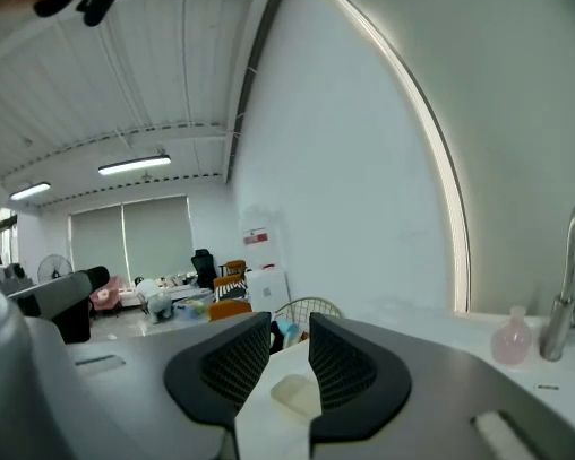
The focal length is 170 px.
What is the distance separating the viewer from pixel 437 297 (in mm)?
333

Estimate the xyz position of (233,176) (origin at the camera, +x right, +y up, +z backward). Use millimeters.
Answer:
(-1189, 1182, -3576)

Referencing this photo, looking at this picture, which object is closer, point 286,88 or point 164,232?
point 286,88

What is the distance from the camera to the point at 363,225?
1.856 ft

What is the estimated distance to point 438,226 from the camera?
0.33 m

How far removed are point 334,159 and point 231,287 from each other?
2989mm

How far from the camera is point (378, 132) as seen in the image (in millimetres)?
449

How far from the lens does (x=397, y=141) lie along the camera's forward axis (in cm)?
39.8

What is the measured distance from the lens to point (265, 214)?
4.383 ft

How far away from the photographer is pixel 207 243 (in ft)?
13.67

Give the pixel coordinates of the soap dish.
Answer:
(294, 395)

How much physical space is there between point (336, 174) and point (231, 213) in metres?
4.13

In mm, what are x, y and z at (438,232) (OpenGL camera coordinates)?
(368, -4, -332)

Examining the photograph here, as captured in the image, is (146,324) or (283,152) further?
(146,324)

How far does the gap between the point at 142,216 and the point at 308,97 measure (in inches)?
201.85

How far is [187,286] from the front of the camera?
12.552 ft

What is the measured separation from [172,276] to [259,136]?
425.1 centimetres
